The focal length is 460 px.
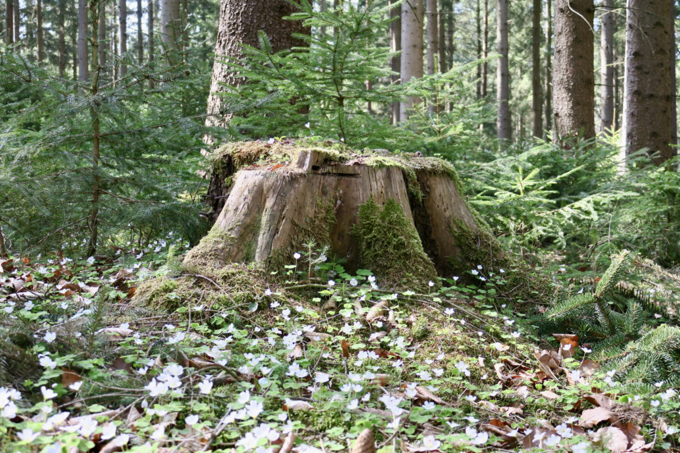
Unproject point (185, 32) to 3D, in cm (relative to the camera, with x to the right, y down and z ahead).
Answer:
(-285, -357, 849)

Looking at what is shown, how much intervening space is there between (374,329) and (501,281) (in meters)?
1.45

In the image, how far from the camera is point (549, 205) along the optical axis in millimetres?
5938

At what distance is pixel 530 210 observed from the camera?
516 centimetres

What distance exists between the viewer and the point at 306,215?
134 inches

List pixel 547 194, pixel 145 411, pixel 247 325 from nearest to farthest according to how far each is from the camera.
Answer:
pixel 145 411
pixel 247 325
pixel 547 194

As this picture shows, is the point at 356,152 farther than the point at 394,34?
No

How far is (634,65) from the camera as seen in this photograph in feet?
25.5

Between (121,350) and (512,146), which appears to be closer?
(121,350)

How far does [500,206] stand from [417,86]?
5.38 feet

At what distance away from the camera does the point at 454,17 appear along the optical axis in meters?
24.0

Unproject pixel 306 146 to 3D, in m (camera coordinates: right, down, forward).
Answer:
(-0.28, -0.67, 3.87)

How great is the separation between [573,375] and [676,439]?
0.49 meters

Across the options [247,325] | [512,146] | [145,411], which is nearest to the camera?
[145,411]

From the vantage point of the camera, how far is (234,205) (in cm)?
341

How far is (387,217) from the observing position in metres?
3.54

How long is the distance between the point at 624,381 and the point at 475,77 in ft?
90.9

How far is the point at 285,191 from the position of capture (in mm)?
3371

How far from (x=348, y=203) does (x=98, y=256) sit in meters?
2.45

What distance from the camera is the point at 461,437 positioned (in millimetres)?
1768

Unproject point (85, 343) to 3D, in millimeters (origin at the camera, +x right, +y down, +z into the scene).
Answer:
(-1108, 510, 2012)

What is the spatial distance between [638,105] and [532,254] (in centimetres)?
482
